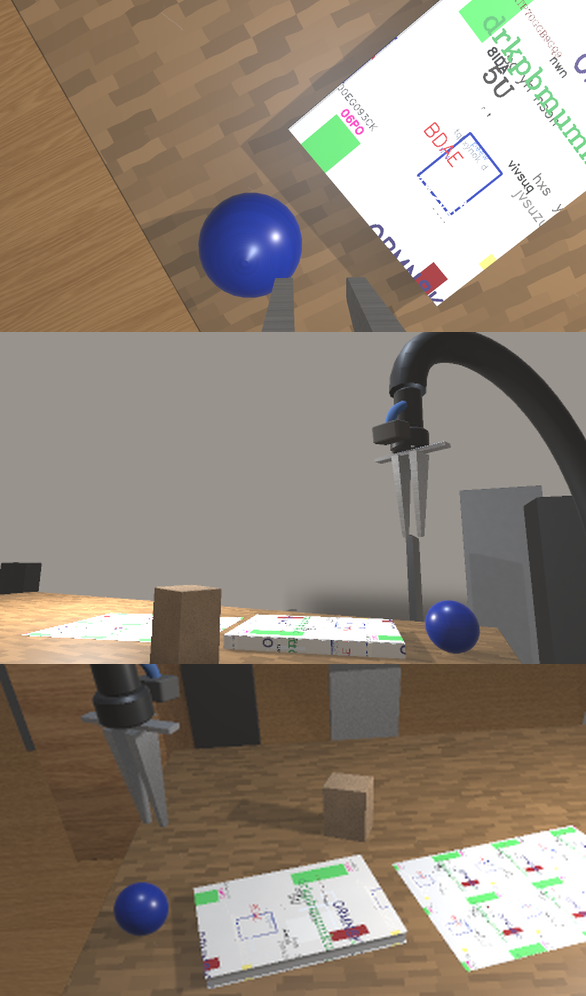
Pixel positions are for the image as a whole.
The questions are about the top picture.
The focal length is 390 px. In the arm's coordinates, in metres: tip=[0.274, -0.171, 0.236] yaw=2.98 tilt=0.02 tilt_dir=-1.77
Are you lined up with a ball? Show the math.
Ball: pixel (249, 244)
Going straight down, the gripper lands at: (302, 195)
Gap right in the image: about -0.032 m
Gap up in the image: about -0.014 m
Image right, in the arm's axes = (cos(yaw), sin(yaw)) = (cos(2.98), sin(2.98)) = (-0.987, 0.161)
Image up, in the arm's axes = (-sin(yaw), cos(yaw)) = (-0.161, -0.987)
Move = gap right * image right + gap up * image up = -0.032 * (-0.987, 0.161) + (-0.014) * (-0.161, -0.987) = (0.034, 0.009) m
Goal = tip + move = (0.274, -0.171) + (0.034, 0.009) = (0.308, -0.162) m
Distance to move = sqrt(0.034^2 + 0.009^2) = 0.035 m
Lined up (within 0.02 m)? 0.035 >= 0.02, so no
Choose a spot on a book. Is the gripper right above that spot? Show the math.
Book: pixel (460, 133)
Going straight down, the gripper lands at: (302, 195)
Gap right in the image: about 0.105 m
Gap up in the image: about 0.045 m
Image right, in the arm's axes = (cos(yaw), sin(yaw)) = (cos(2.98), sin(2.98)) = (-0.987, 0.161)
Image up, in the arm's axes = (-sin(yaw), cos(yaw)) = (-0.161, -0.987)
Move = gap right * image right + gap up * image up = 0.105 * (-0.987, 0.161) + 0.045 * (-0.161, -0.987) = (-0.111, -0.028) m
Goal = tip + move = (0.274, -0.171) + (-0.111, -0.028) = (0.163, -0.199) m
Distance to move = sqrt((-0.111)^2 + (-0.028)^2) = 0.114 m
Lined up (within 0.02 m)? 0.114 >= 0.02, so no
